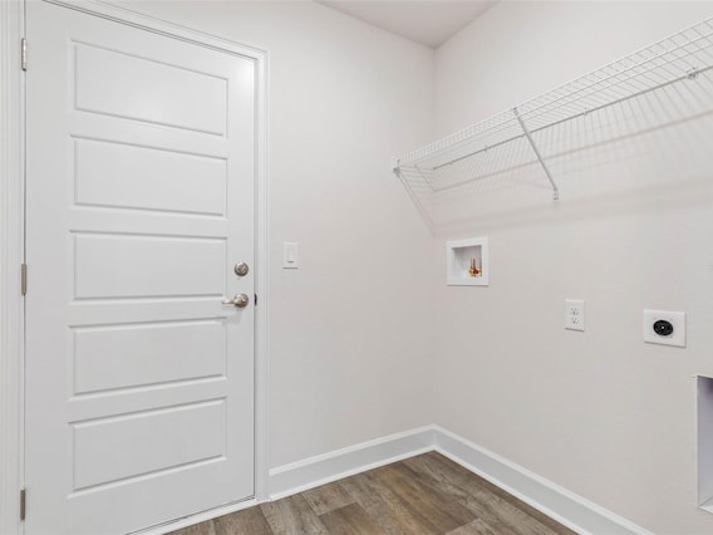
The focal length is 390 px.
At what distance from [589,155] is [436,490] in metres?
1.66

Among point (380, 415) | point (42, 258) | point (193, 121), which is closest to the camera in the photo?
point (42, 258)

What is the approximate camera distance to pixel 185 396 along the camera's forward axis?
1661 mm

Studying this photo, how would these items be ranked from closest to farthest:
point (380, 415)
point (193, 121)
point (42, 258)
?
point (42, 258)
point (193, 121)
point (380, 415)

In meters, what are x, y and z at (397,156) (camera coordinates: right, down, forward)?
(0.24, -0.64, 2.26)

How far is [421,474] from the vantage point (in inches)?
80.6

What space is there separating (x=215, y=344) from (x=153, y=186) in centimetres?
72

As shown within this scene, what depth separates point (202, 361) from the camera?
1.70m

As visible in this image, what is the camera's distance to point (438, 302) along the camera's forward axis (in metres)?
2.34

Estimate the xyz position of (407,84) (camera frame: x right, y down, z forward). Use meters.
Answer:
(0.30, -1.08, 2.30)

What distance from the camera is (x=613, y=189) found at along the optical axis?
1510mm

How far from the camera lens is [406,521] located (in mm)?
1666

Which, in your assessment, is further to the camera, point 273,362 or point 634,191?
point 273,362

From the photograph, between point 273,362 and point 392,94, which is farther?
point 392,94

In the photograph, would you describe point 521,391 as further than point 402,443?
No

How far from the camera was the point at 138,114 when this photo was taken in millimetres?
1580

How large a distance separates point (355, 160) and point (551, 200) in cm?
99

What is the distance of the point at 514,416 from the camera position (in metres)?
1.88

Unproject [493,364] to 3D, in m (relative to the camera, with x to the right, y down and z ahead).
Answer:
(0.70, 0.50, 1.99)

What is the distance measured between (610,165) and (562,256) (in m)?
0.40

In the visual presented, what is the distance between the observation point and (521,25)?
6.12 feet

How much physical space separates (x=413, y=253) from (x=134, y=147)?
1499 millimetres

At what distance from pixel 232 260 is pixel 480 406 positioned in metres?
1.46
